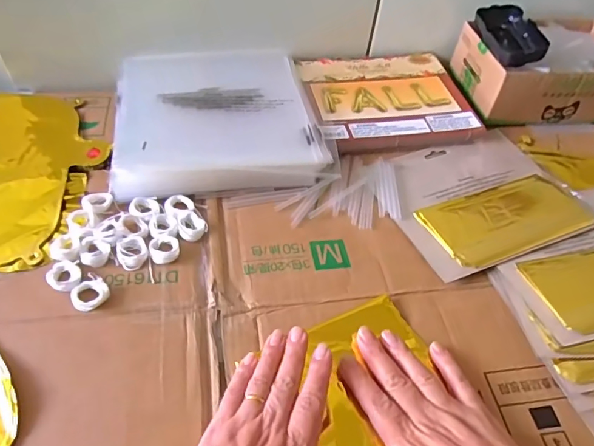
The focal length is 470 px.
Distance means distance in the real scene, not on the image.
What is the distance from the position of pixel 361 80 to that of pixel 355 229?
9.28 inches

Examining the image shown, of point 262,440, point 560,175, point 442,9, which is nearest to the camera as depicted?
point 262,440

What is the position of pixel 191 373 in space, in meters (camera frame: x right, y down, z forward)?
(-0.082, 0.116, 0.357)

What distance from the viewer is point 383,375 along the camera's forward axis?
355mm

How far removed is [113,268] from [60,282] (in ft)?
0.147

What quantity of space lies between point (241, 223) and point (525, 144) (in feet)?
1.152

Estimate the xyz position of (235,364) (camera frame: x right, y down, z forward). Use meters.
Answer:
(-0.049, 0.112, 0.364)

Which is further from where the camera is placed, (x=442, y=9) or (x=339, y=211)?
(x=442, y=9)

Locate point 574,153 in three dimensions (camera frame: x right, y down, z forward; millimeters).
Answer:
(322, -81, 563)

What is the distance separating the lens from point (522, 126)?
22.88 inches

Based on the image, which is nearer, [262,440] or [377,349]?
[262,440]

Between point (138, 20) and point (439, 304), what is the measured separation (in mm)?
587

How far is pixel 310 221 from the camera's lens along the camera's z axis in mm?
464

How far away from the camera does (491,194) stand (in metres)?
0.486

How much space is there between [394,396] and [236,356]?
123 mm

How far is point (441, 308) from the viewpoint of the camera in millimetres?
412

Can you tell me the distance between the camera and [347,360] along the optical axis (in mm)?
366

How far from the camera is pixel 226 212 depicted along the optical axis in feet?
1.515

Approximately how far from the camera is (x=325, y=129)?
52.1cm

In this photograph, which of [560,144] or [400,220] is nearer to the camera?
[400,220]

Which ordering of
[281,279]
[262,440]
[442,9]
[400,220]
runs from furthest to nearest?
[442,9], [400,220], [281,279], [262,440]

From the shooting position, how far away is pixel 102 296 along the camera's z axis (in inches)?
15.09

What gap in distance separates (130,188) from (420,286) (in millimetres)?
289
